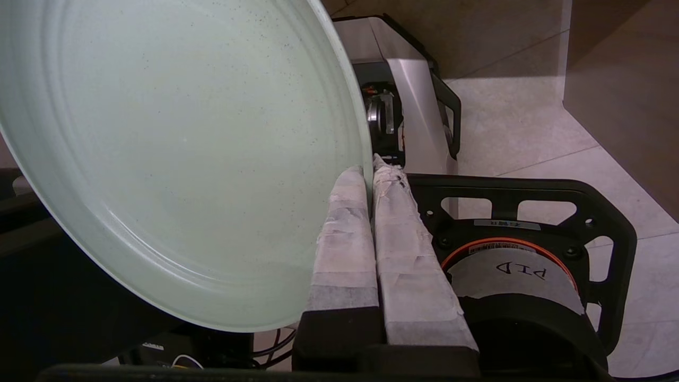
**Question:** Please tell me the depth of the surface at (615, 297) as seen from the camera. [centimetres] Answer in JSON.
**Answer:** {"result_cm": 24}

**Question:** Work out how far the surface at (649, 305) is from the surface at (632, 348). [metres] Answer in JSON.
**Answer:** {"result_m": 0.21}

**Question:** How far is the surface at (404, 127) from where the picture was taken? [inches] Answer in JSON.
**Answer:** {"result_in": 35}

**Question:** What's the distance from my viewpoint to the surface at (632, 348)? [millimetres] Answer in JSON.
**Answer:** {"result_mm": 1226}

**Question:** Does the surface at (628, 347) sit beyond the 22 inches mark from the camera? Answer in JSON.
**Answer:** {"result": true}

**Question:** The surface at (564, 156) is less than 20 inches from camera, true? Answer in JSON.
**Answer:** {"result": false}

